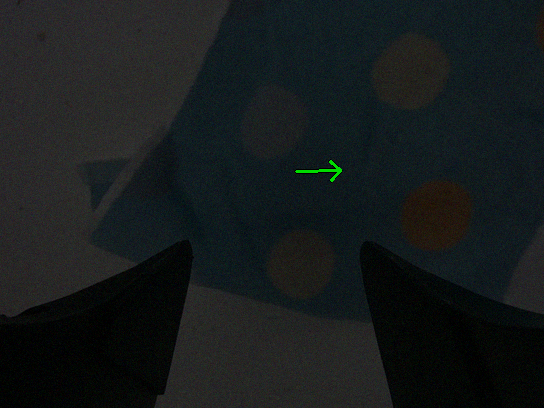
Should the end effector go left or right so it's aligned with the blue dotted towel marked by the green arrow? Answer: right
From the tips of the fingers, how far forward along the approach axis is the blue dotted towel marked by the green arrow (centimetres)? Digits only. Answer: 7.5
